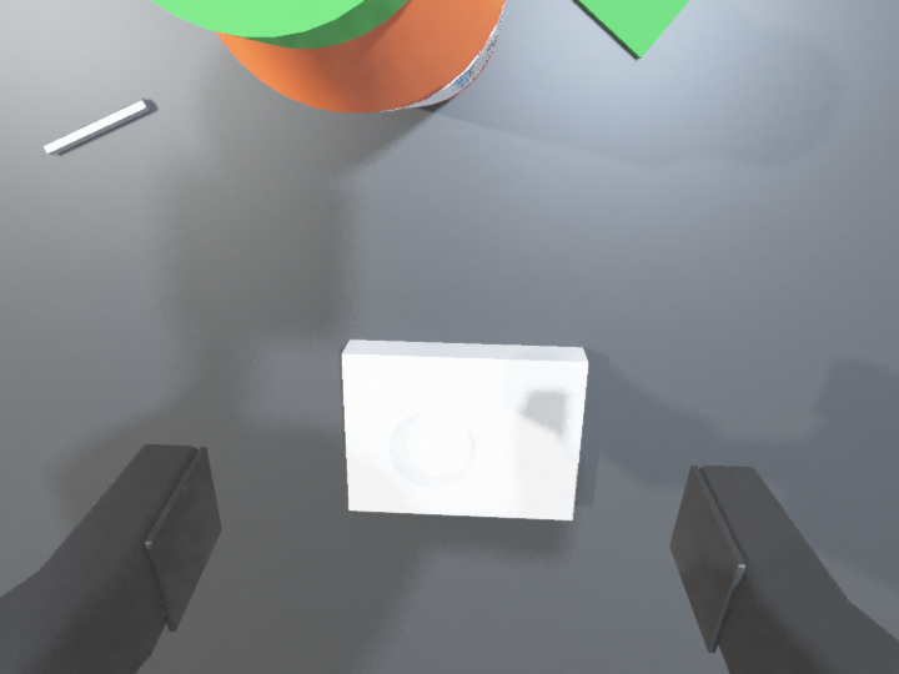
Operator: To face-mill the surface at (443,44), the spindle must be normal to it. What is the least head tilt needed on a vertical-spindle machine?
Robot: 71 degrees
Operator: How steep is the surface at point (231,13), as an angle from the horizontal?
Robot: 0 degrees
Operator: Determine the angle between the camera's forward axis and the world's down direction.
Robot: 21 degrees
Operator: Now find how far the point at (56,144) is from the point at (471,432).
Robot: 140 mm
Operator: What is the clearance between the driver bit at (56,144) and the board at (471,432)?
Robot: 83 mm
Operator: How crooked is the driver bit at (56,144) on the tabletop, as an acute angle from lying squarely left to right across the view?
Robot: 22 degrees
